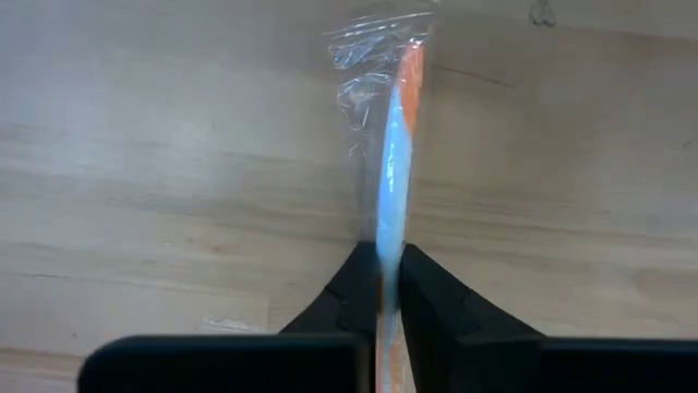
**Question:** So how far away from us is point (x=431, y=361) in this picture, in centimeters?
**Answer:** About 6 centimeters.

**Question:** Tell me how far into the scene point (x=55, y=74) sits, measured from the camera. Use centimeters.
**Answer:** Maybe 10 centimeters.

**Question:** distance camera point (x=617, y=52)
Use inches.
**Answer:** 4 inches, roughly.

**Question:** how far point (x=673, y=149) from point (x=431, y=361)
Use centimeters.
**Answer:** approx 10 centimeters

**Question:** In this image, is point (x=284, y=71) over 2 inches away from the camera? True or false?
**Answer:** true

